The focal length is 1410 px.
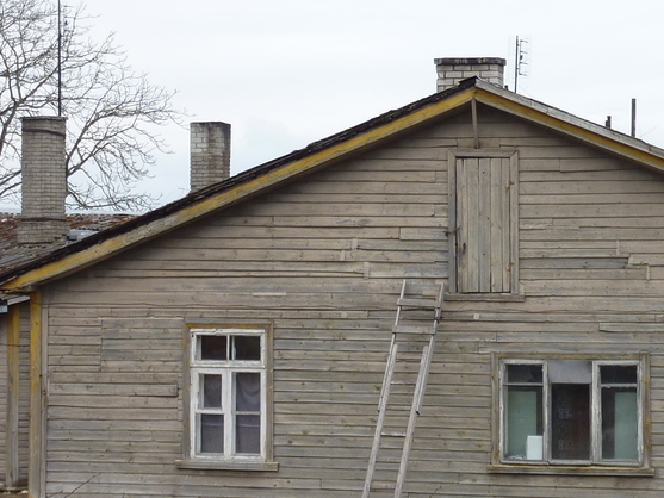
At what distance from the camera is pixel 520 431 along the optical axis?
16008 millimetres

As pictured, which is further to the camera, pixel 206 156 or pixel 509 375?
pixel 206 156

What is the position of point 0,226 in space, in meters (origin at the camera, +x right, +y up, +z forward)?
(-6.01, 0.39, 26.12)

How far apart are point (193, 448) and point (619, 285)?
17.7ft

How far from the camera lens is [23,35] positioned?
42.4 metres

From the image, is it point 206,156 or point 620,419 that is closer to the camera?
point 620,419

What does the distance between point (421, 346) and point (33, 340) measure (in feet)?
16.1

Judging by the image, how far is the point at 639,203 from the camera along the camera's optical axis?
15847mm

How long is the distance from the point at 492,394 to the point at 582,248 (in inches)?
77.0

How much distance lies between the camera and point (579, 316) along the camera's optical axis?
15.9 m

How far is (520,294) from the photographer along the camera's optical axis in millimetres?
16065

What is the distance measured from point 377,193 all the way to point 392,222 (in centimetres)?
38

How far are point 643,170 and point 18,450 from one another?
11104 mm

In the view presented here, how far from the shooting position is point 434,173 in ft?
53.7

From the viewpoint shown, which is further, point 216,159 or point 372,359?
point 216,159

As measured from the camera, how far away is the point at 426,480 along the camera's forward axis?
52.8 feet

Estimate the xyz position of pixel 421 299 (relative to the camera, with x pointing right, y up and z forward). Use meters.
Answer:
(1.03, -0.58, 16.22)

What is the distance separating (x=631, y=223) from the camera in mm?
15850

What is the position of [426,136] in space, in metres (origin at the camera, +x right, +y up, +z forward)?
(1.09, 1.30, 16.42)

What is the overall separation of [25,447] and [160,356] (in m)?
5.89

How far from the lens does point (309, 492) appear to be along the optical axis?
16.5 meters
